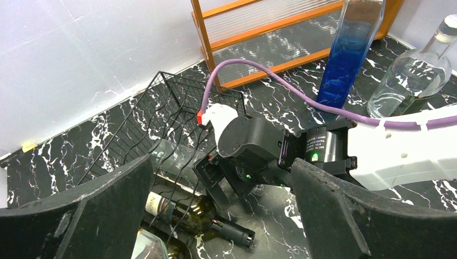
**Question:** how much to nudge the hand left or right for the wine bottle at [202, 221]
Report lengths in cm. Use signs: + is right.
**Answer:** -3.6

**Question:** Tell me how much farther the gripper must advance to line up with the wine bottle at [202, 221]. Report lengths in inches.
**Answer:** 2.3

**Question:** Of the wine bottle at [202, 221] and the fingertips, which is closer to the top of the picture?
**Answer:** the fingertips

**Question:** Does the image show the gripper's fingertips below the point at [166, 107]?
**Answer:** yes

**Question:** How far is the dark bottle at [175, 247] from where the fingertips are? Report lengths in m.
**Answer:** 0.325

